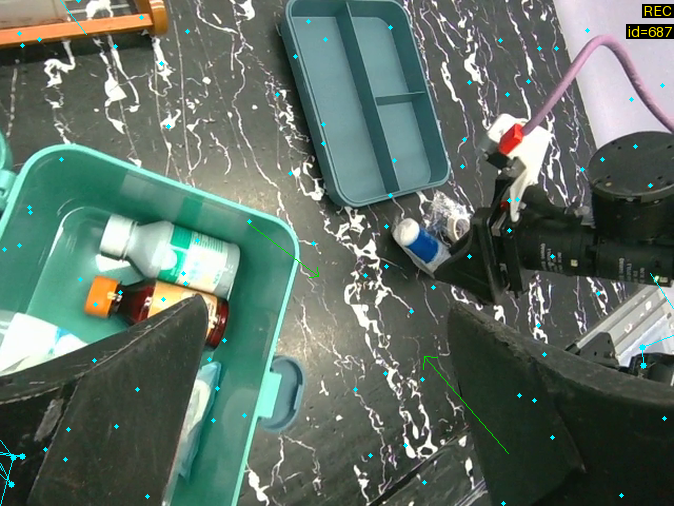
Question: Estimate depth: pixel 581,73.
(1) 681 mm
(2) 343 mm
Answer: 1

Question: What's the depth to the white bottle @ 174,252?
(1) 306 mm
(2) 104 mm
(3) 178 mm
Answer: 1

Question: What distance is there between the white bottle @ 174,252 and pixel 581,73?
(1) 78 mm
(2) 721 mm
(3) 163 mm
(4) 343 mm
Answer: 2

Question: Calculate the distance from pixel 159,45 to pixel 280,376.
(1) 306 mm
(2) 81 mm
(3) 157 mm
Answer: 1

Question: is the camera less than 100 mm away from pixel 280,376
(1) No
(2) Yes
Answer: 1

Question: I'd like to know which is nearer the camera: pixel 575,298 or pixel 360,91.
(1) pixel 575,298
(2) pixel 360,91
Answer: 2

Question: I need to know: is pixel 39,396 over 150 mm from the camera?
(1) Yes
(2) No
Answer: 2

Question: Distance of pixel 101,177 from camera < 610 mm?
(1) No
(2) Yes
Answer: 2

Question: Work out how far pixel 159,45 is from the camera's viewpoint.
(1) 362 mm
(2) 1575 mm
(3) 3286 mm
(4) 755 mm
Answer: 1

